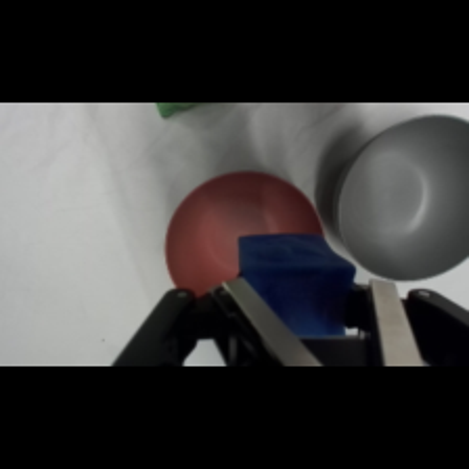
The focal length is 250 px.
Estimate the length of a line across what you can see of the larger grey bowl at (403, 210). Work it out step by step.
Physical size ~ 17.0 cm
Opposite edges: (403, 124), (403, 279)
Size in pixels = 279 - 124 = 155 px
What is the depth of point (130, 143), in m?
0.30
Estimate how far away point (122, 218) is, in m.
0.32
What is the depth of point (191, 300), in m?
0.10
